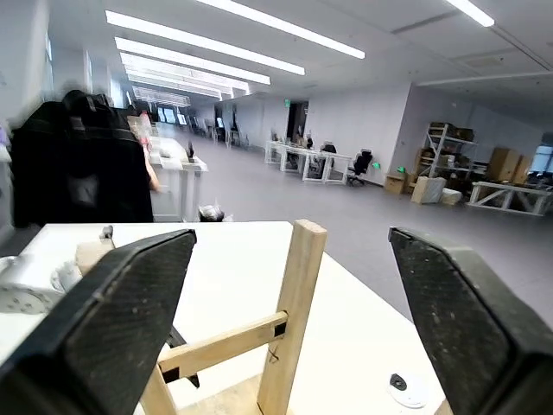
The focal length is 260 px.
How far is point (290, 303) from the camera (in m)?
0.23
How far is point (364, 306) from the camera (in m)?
0.52
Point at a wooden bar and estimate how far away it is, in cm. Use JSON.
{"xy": [191, 359], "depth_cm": 18.4}
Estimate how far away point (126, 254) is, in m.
0.07
